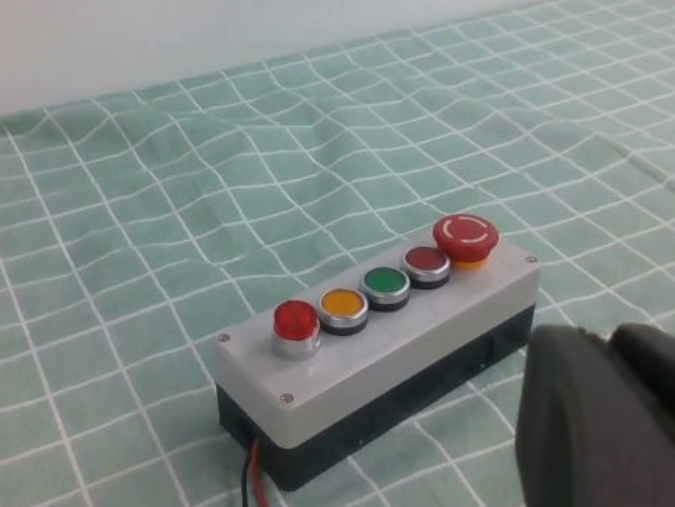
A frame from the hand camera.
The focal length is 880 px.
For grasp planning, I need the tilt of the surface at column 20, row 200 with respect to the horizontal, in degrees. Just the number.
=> 0
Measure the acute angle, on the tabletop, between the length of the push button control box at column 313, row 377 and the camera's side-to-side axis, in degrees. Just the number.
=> 39
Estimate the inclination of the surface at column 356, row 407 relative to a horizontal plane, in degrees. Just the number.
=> 89
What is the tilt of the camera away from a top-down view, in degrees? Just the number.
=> 52
